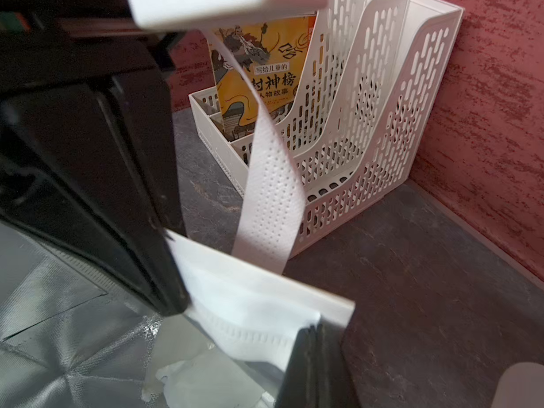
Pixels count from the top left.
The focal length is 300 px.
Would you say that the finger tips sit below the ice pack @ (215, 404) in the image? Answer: no
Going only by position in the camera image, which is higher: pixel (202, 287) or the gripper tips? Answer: pixel (202, 287)
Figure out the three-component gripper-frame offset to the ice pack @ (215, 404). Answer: left: 9.0 cm, down: 20.7 cm and forward: 9.2 cm
